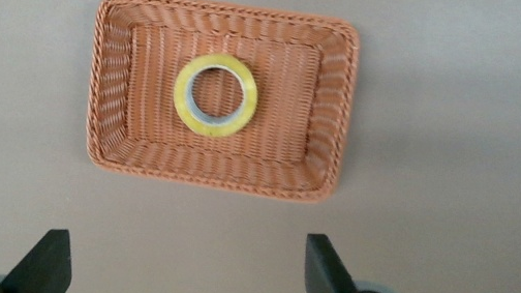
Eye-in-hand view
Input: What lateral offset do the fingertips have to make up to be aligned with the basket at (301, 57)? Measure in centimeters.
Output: Centering the tool tip on the basket at (301, 57) calls for a sideways translation of 13.3cm to the right.
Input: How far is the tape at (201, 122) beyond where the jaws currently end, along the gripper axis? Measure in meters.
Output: The fingertips would come level with the tape at (201, 122) after a forward move of 0.384m.
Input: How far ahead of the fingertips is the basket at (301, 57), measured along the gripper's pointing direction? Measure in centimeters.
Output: To be level with the basket at (301, 57), the gripper must still advance 41.4cm.
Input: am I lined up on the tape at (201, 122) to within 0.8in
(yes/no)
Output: Yes.
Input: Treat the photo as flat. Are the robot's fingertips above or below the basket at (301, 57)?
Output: In the photo, the robot's fingertips are below the basket at (301, 57).
